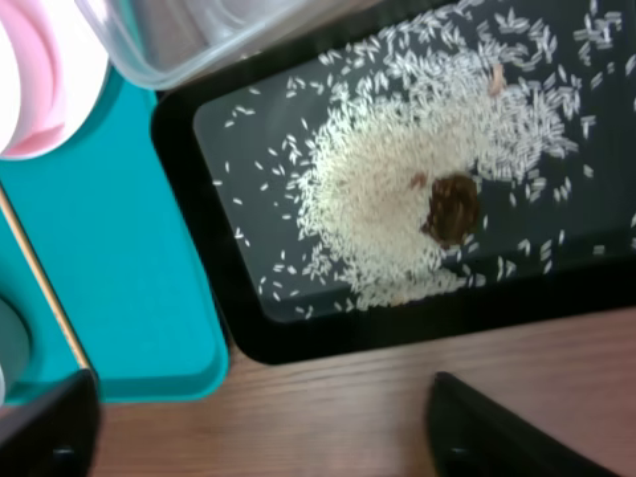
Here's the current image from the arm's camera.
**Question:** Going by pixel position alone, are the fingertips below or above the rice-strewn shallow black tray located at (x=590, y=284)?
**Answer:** below

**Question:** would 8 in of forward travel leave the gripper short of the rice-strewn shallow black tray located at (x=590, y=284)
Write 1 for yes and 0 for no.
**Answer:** 0

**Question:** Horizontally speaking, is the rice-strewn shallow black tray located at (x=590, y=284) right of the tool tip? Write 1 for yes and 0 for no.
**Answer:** 1

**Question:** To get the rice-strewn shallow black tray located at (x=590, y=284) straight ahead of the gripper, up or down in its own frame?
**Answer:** down

